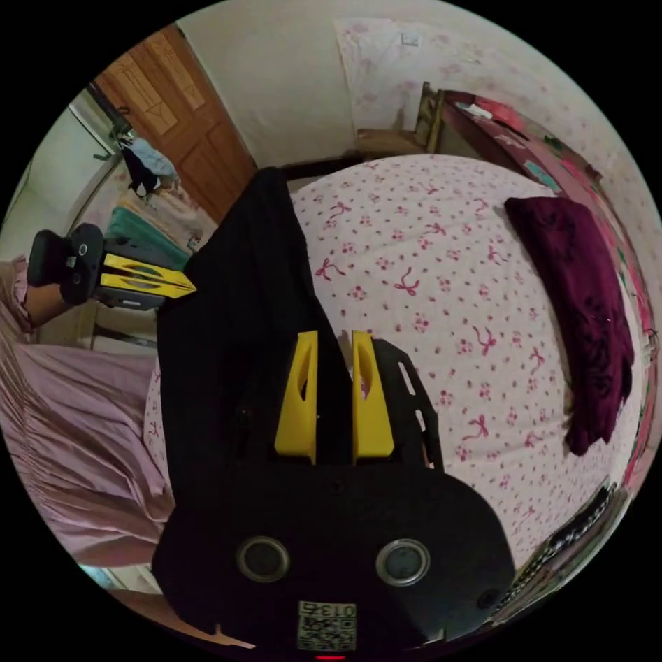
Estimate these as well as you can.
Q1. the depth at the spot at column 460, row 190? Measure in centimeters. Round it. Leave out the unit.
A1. 28

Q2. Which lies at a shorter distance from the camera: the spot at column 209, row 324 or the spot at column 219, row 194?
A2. spot at column 209, row 324

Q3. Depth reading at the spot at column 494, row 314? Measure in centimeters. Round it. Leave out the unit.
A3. 22

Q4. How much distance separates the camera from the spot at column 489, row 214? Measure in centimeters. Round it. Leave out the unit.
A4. 26

